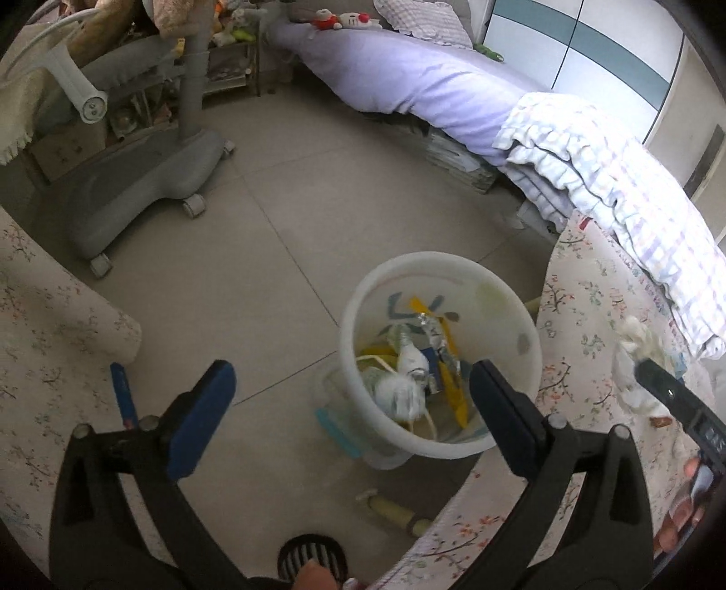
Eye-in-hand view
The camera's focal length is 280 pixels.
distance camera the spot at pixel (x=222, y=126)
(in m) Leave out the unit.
0.927
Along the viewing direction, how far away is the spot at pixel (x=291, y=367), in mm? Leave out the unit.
480
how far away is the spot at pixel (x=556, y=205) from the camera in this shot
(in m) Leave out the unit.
0.449
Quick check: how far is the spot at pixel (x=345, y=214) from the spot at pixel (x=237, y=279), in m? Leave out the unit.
0.317
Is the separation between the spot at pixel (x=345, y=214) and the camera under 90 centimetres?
yes
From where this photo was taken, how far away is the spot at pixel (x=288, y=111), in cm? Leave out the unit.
103.6
